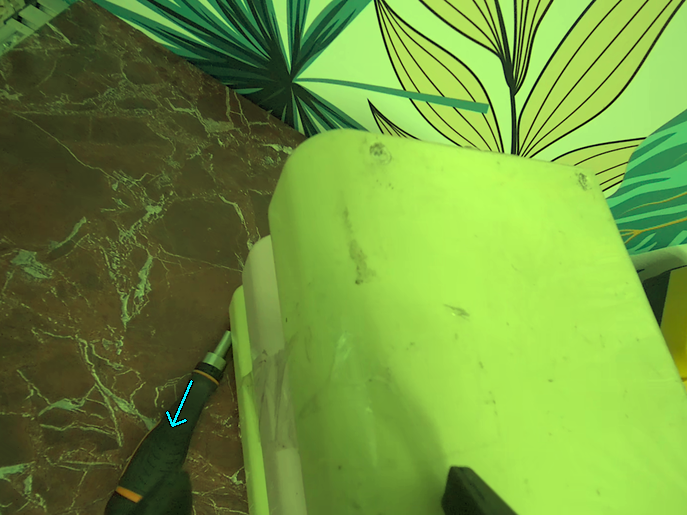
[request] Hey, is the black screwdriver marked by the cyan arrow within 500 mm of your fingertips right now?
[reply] yes
